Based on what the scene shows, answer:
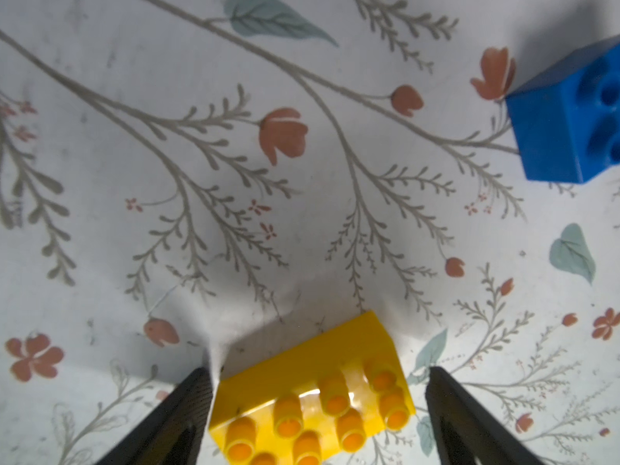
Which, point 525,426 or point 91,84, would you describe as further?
point 525,426

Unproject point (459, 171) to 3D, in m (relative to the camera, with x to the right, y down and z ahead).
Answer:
(0.054, -0.021, 0.093)

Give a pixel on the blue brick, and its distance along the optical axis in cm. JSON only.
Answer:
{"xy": [573, 132], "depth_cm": 7.6}

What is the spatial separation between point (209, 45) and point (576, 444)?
0.247 meters

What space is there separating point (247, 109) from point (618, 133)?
0.356 feet

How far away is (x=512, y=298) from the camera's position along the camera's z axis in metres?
0.110

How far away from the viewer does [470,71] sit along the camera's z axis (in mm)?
86

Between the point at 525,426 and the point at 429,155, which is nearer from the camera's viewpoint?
the point at 429,155

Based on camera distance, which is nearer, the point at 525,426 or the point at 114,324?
the point at 114,324

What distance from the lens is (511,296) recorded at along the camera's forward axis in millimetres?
110

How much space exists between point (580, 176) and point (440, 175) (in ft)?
0.132

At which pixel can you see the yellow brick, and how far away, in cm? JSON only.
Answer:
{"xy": [309, 396], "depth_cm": 8.3}

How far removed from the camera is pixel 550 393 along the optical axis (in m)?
0.127

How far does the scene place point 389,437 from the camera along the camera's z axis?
0.118 metres

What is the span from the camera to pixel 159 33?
7.2 centimetres

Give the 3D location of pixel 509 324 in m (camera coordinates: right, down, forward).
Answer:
(0.089, 0.038, 0.113)

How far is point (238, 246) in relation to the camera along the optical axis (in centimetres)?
8.8

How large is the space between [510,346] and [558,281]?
0.034 meters

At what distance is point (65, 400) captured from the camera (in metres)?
0.092
